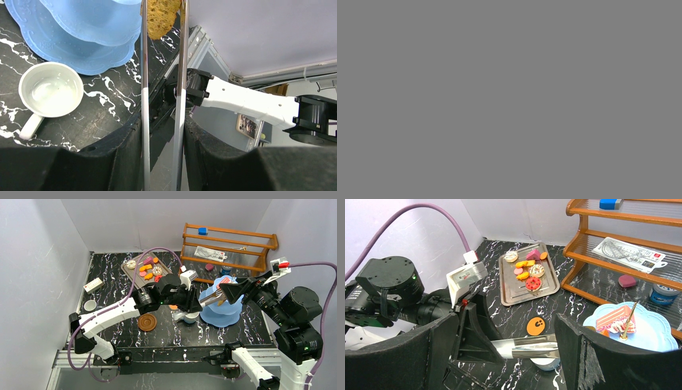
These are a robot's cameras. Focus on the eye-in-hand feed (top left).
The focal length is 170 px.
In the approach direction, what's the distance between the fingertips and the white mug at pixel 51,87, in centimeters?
Around 13.5cm to go.
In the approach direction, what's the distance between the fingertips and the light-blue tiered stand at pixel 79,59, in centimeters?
Around 21.7cm to go.
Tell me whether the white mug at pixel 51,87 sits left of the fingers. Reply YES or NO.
YES.
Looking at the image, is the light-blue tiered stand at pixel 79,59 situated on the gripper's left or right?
Pretty sure it's left.
